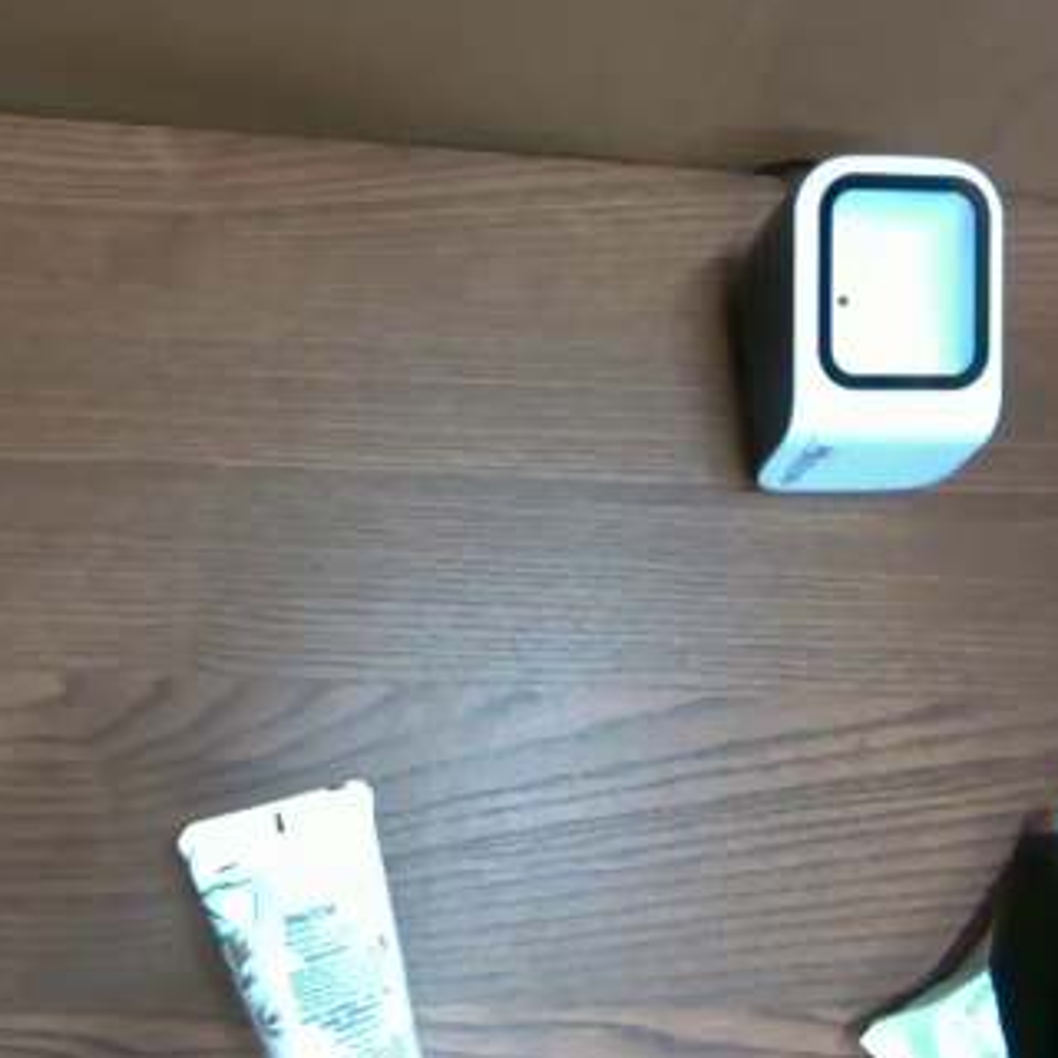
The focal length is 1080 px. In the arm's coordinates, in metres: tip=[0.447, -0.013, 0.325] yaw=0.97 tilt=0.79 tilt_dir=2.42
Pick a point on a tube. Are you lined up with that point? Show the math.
Tube: pixel (289, 874)
Spot straight below the gripper: (298, 879)
Error right in the image ≈ -0.003 m
Error up in the image ≈ 0.001 m
Image right, in the arm's axes = (cos(yaw), sin(yaw)) = (cos(0.97), sin(0.97)) = (0.565, 0.825)
Image up, in the arm's axes = (-sin(yaw), cos(yaw)) = (-0.825, 0.565)
Move = error right × image right + error up × image up = -0.003 × (0.565, 0.825) + 0.001 × (-0.825, 0.565) = (-0.003, -0.002) m
Target = tip + move = (0.447, -0.013) + (-0.003, -0.002) = (0.444, -0.015) m
Distance to move = √((-0.003)² + (-0.002)²) = 0.004 m
Lined up (within 0.02 m)? 0.004 < 0.02, so yes
